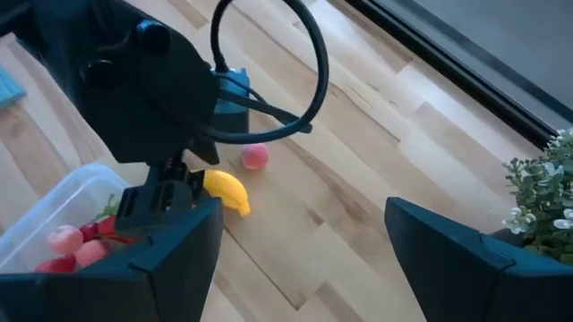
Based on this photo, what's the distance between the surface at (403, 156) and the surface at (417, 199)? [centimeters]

approx 5.5cm

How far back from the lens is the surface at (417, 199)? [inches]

13.7in from the camera.

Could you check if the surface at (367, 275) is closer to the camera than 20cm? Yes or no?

No

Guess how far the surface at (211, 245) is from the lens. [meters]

It's about 0.091m away.

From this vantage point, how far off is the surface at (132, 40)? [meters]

The depth is 0.122m.

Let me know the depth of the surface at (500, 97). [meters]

That's 0.385m.

